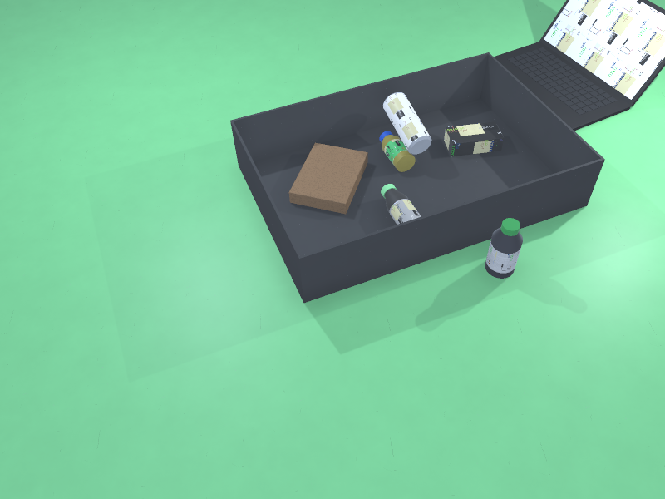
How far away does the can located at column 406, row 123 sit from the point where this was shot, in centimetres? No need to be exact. approximately 128 cm
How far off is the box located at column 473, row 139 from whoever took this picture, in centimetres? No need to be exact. approximately 133 cm
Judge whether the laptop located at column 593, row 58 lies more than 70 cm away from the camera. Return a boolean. true
